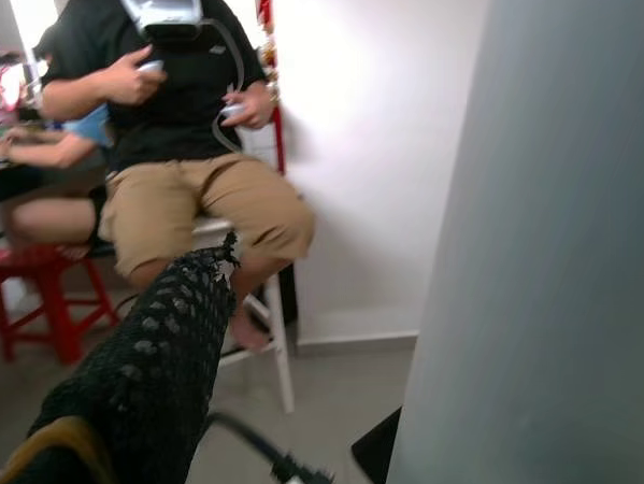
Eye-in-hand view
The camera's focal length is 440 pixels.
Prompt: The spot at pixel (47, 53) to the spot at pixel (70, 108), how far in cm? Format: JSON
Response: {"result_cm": 14.1}

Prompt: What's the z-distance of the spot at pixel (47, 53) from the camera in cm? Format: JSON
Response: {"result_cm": 102.1}

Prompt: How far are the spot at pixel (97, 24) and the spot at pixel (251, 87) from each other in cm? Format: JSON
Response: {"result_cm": 37.9}

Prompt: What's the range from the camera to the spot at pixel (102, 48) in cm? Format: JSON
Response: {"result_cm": 103.1}

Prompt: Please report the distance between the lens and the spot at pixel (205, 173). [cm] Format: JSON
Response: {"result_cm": 109.8}

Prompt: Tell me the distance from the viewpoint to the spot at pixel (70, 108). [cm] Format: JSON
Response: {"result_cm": 101.7}

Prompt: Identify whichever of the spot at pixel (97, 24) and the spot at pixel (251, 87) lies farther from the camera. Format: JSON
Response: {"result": "spot at pixel (251, 87)"}

